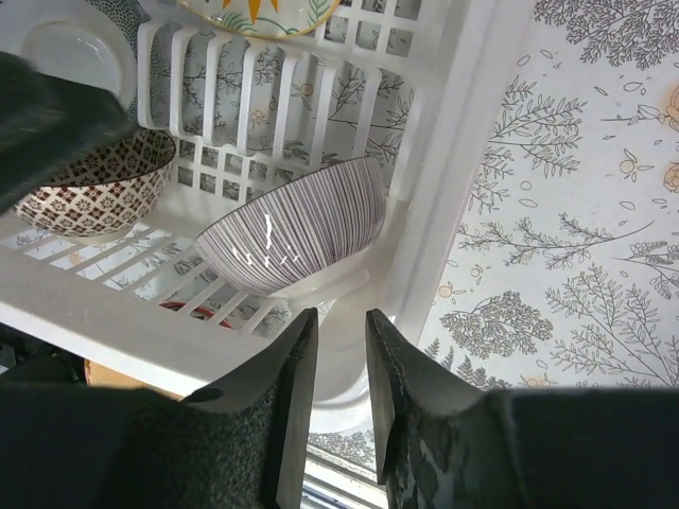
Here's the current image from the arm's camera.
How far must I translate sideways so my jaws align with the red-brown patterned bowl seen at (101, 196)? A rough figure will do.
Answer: left by 0.15 m
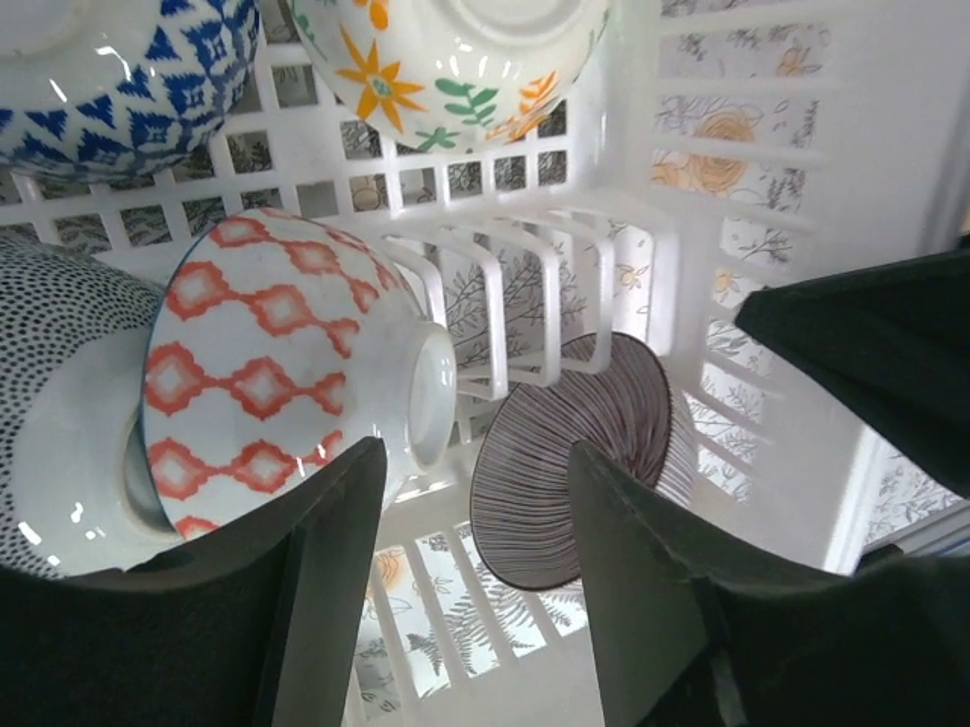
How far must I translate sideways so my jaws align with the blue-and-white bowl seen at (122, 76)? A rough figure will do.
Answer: left by 0.09 m
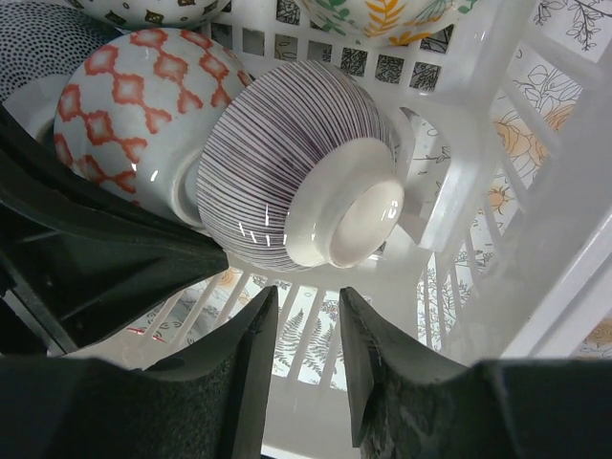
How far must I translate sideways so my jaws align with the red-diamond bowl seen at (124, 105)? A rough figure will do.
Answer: left by 0.08 m
